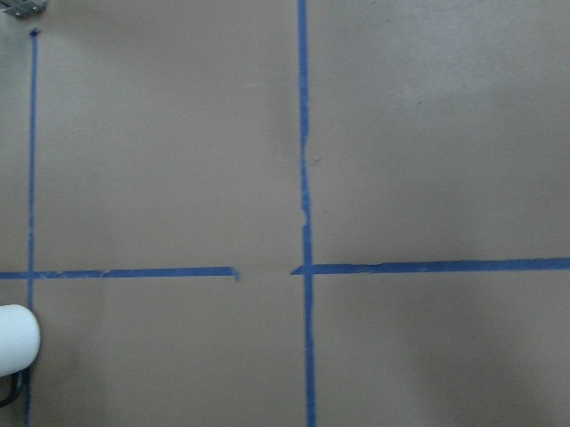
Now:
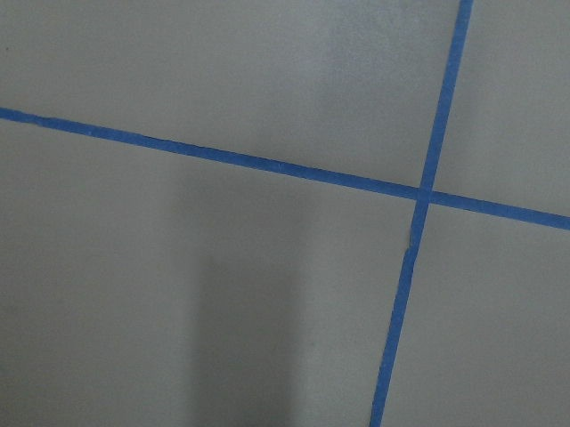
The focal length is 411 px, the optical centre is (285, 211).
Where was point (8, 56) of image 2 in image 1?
[334, 222]
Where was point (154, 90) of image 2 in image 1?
[486, 220]
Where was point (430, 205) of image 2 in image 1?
out of view
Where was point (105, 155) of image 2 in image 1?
[452, 291]
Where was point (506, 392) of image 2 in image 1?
out of view
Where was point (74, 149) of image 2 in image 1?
[419, 292]
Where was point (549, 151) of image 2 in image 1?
out of view
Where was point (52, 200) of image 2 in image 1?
[409, 343]
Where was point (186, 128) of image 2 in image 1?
[532, 249]
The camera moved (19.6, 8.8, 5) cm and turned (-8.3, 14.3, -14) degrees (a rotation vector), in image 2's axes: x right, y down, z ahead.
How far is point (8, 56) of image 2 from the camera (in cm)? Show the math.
Same point in image 1: (334, 222)
Lens distortion: small
With the camera's turn undone = (334, 222) rotated by (8.3, -14.3, 14) degrees = (235, 162)
Disparity in x = 235 - 8 = 227 px
Pixels from centre = 235 - 285 = -50 px
Depth = (focal length * move right - pixels from centre * move ahead) / disparity = (411 * 19.6 - (-50) * 5) / 227 = (8055.6 - (-250)) / 227 = 8305.6 / 227 = 36.6 cm
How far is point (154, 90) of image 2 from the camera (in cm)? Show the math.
Same point in image 1: (486, 220)
Lens distortion: small
With the camera's turn undone = (486, 220) rotated by (8.3, -14.3, 14) degrees = (371, 195)
Disparity in x = 371 - 154 = 217 px
Pixels from centre = 371 - 285 = 86 px
Depth = (focal length * move right - pixels from centre * move ahead) / disparity = (411 * 19.6 - 86 * 5) / 217 = (8055.6 - 430) / 217 = 7625.6 / 217 = 35.1 cm
